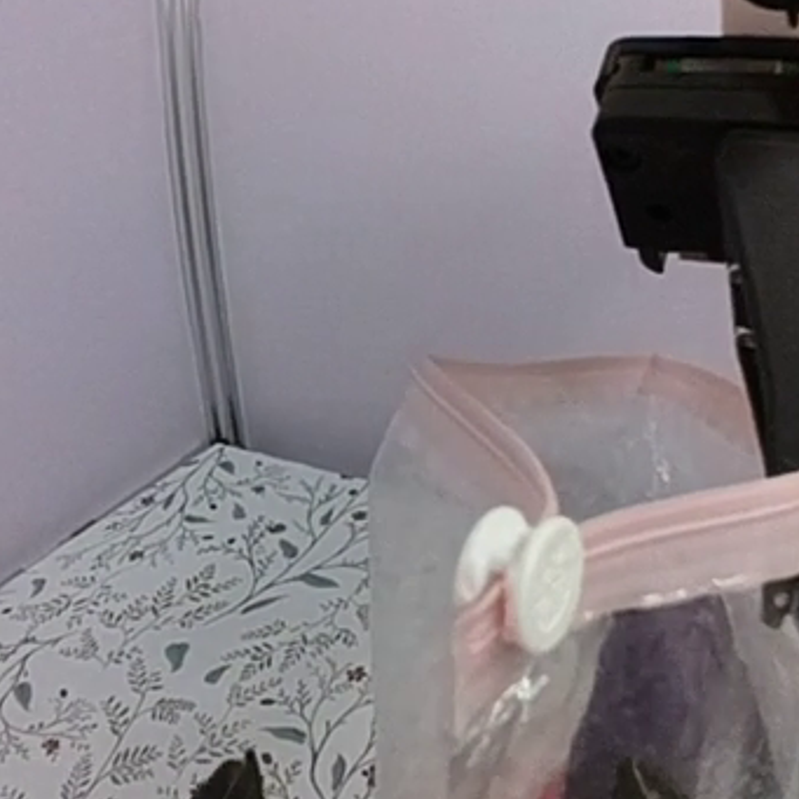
Input: After a pan to centre the zipper near 678,537 that stops halfway, on which side of centre does the zipper near 678,537 remain, left or right?
Output: right
Input: If the white slider near 528,572 and the zipper near 678,537 were packed into a tray keeping their left-to-right order from the photo, which end would the white slider near 528,572 go in, right or left?
Output: left
